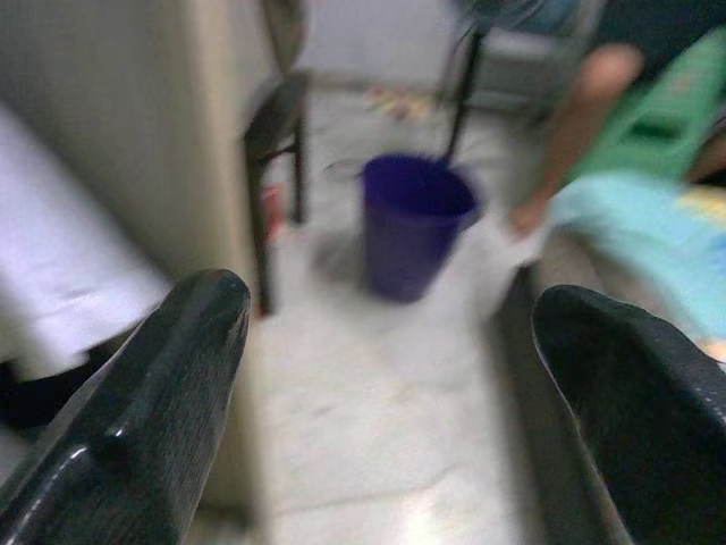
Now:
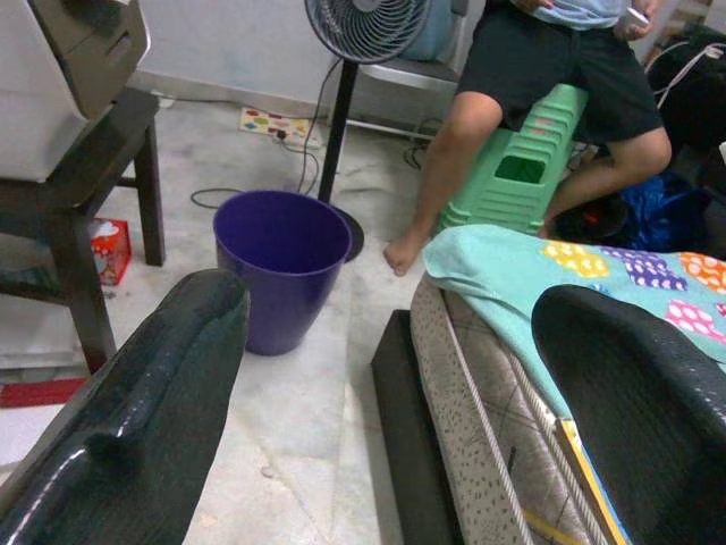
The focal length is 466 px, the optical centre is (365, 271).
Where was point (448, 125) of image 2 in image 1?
[580, 81]
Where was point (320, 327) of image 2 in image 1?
[446, 282]
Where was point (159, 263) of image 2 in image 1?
[305, 221]
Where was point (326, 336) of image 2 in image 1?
[451, 290]
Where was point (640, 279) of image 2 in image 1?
out of view
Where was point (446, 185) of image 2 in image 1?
[574, 146]
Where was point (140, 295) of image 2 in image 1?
[287, 248]
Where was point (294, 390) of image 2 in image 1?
[423, 333]
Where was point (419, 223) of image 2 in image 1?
[544, 185]
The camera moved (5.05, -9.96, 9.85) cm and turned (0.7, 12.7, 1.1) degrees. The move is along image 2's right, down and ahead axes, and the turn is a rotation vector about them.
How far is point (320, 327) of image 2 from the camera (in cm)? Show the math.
Same point in image 1: (446, 282)
Lens distortion: small
With the camera's turn undone = (446, 282) rotated by (-0.7, -12.7, -1.1) degrees = (342, 287)
Parallax in y = 287 - 327 = -40 px
Pixels from centre = 287 - 271 = 16 px
Depth = (focal length * move down - pixels from centre * move ahead) / parallax = (466 * (-9.96) - 16 * 9.85) / (-40) = (-4641.36 - 157.6) / (-40) = -4798.96 / (-40) = 120.0 cm
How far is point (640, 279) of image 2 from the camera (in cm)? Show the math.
Same point in image 1: out of view, so can't triangulate
Depth by eye ~ 86.1 cm
